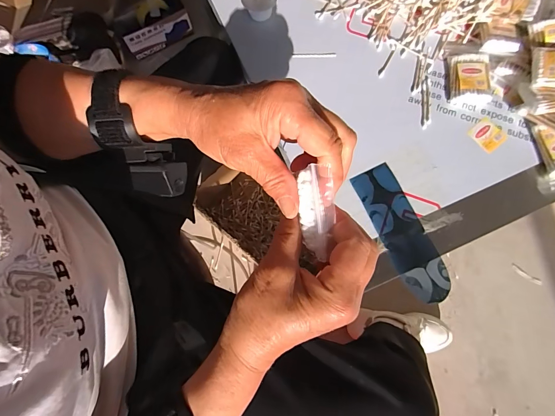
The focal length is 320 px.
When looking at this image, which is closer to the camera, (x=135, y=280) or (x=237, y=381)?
(x=237, y=381)

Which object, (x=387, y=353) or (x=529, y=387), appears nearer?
(x=387, y=353)

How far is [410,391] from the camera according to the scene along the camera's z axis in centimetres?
38.1

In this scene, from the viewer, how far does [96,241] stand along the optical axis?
0.887 feet

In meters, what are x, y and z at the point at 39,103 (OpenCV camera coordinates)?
(-0.177, -0.078, 0.237)

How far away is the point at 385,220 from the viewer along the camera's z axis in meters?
0.438

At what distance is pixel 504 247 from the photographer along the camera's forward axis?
871mm

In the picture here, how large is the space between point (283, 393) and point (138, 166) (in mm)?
278

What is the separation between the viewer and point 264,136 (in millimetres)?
208

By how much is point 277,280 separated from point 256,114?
10.6 centimetres

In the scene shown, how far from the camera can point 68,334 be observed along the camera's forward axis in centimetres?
16.6

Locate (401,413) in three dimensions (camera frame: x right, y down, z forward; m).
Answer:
(0.140, 0.232, 0.360)

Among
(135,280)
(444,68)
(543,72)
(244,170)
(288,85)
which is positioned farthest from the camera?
(444,68)

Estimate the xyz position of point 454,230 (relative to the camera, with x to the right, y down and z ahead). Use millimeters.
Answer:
(239, 30, 431)

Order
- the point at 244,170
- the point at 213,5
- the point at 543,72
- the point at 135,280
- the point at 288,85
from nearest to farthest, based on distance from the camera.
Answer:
the point at 288,85 → the point at 244,170 → the point at 135,280 → the point at 543,72 → the point at 213,5

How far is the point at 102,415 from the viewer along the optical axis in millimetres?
245

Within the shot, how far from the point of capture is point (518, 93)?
45.5cm

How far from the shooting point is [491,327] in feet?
2.726

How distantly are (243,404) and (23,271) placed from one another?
15.5cm

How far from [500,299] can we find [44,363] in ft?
3.287

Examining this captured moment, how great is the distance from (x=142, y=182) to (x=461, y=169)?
1.359 ft

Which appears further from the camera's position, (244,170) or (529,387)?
(529,387)

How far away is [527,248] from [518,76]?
60.8 cm
